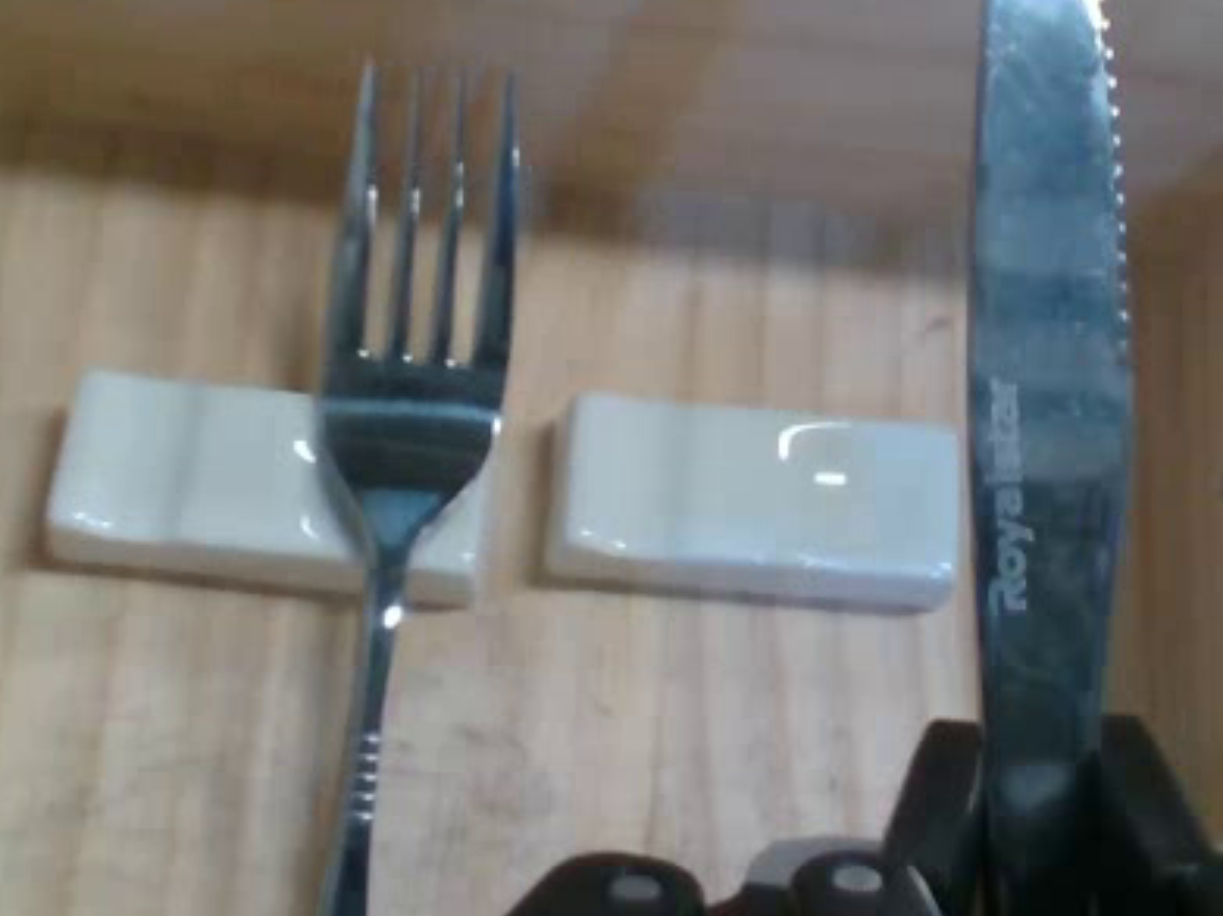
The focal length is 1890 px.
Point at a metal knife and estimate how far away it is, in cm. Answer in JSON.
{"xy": [1046, 273], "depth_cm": 17.2}
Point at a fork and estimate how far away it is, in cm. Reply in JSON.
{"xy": [408, 420], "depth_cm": 33.0}
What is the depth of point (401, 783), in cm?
33.5
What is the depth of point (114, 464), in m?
0.329
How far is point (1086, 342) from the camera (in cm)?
17.2
